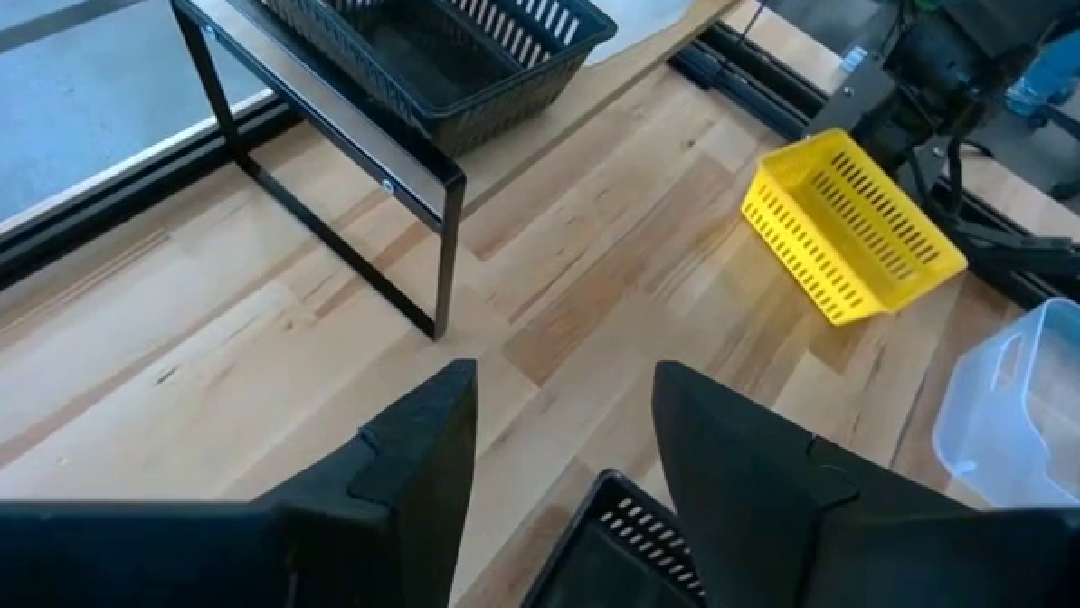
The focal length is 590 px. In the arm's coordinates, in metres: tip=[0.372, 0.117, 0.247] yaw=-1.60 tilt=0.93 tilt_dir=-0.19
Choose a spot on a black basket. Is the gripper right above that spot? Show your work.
Black basket: at (460, 35)
Spot straight below the gripper: (443, 566)
Gap right in the picture: about -0.024 m (as if seen from straight overhead; perspective puts the point's pixel right of the landing spot)
Gap up in the picture: about 0.245 m
Picture right, in the arm's axes = (cos(yaw), sin(yaw)) = (cos(-1.60), sin(-1.60)) = (-0.029, -1.000)
Picture up, in the arm's axes = (-sin(yaw), cos(yaw)) = (1.000, -0.029)
Move = gap right * picture right + gap up * picture up = -0.024 * (-0.029, -1.000) + 0.245 * (1.000, -0.029) = (0.246, 0.017) m
Target = tip + move = (0.372, 0.117) + (0.246, 0.017) = (0.618, 0.134) m
Length of the move = sqrt(0.246^2 + 0.017^2) = 0.247 m
Lined up (within 0.02 m)? 0.247 >= 0.02, so no
